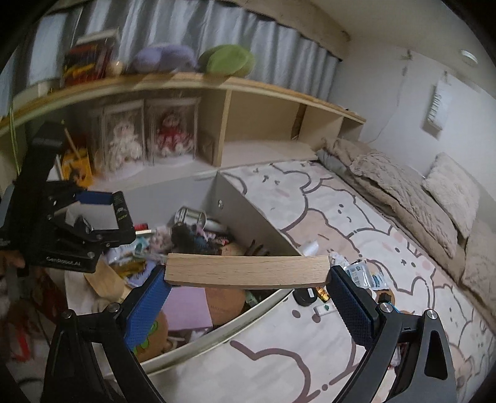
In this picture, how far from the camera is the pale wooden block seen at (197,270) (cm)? Looks like 10.2 centimetres.
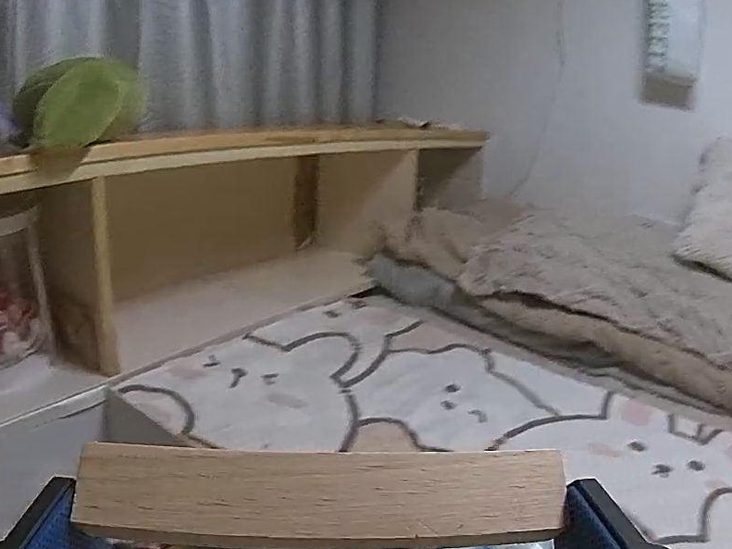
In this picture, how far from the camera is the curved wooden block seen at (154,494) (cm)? Looks like 10.2 centimetres.
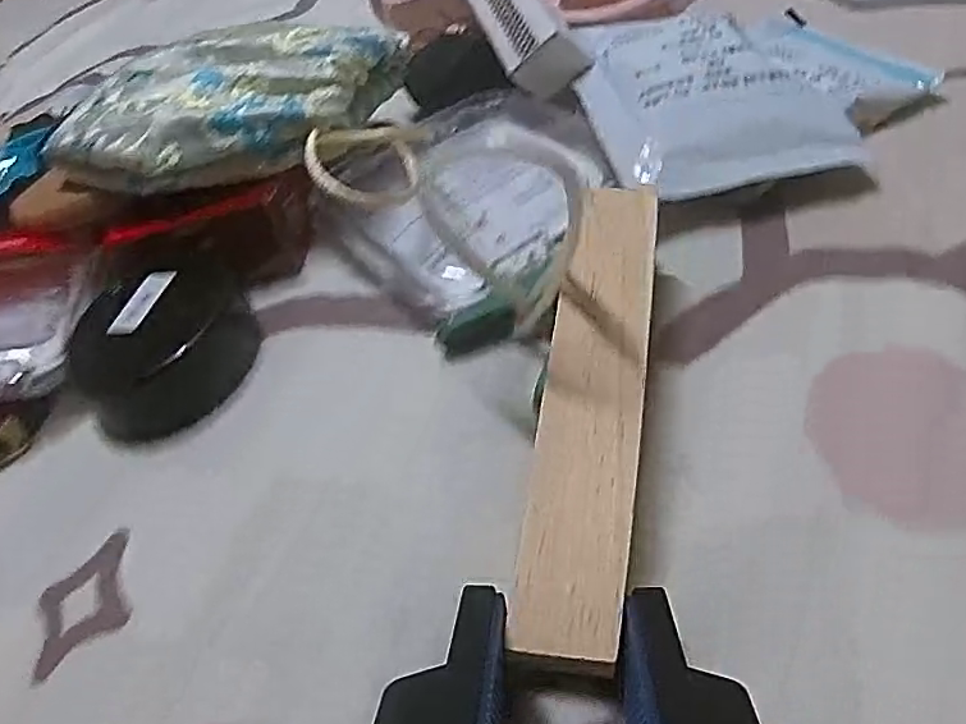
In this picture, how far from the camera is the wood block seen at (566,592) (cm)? Looks like 11.6 centimetres.
